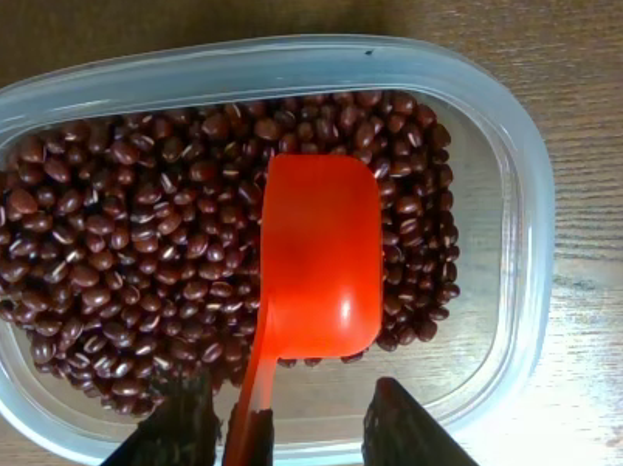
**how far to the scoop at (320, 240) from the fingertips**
0.041 meters.

